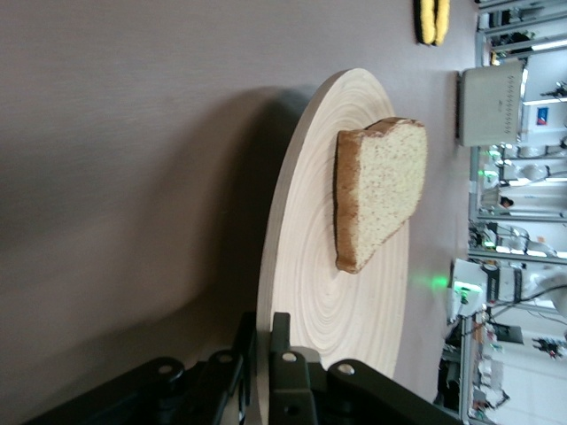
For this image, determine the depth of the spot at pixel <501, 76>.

101.9 cm.

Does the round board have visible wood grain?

Yes, it does

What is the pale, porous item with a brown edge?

A slice of bread

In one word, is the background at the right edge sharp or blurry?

Blurry

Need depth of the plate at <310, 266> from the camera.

23.0 cm.

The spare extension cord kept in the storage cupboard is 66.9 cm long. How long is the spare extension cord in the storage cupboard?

66.9 cm

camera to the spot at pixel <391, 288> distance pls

35.5 cm.

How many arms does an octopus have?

An octopus has eight arms.

